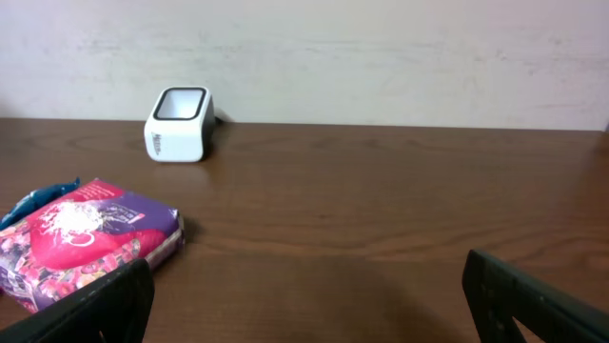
required lateral move for the small white box-shaped barcode scanner located at <181, 123>: left
forward reach from the jaw tips to the pink-purple package located at <102, 227>: 14.9 cm
camera range to the small white box-shaped barcode scanner located at <181, 123>: 46.2 cm
the pink-purple package located at <102, 227> left/right of gripper: left
